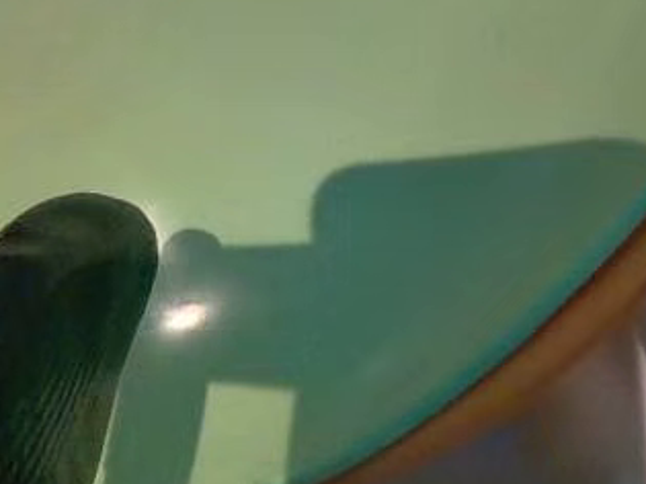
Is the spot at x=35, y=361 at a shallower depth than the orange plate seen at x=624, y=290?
Yes
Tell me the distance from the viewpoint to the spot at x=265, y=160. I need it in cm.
14.0
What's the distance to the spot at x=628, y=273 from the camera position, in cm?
9.9
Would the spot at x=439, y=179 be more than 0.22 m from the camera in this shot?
No
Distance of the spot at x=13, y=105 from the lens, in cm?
19.0
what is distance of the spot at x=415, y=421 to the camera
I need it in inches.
3.6
